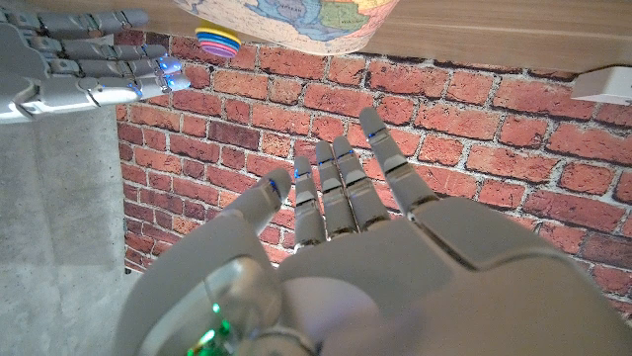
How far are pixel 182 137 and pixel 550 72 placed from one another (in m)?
0.966

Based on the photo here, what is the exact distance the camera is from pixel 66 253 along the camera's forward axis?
2.504 feet

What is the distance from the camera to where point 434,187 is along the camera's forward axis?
568 millimetres

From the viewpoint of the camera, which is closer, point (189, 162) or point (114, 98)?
point (114, 98)

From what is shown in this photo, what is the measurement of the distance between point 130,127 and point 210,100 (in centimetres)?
34.0

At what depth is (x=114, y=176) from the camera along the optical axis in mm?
837

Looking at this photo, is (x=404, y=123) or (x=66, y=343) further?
(x=66, y=343)

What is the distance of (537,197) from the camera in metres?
0.515

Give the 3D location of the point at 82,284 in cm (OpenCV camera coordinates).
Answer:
(-86.5, 34.9, 83.1)

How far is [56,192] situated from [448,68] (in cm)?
118.0

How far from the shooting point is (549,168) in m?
0.499

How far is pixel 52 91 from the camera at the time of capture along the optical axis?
198mm

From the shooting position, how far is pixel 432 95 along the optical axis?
52.3 cm

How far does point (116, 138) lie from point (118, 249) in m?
0.430

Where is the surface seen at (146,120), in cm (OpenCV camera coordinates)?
(-55.4, -19.7, 74.0)

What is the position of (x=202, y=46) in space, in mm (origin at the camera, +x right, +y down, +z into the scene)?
(-215, -249, 436)

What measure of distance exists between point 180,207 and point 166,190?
7.4cm

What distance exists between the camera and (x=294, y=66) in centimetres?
58.5

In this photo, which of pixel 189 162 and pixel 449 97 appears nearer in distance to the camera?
pixel 449 97

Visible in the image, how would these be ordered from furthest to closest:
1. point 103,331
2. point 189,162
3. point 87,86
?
point 103,331
point 189,162
point 87,86

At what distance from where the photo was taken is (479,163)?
531mm

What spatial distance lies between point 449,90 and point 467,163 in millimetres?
167

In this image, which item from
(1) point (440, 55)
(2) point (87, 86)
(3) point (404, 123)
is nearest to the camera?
(2) point (87, 86)
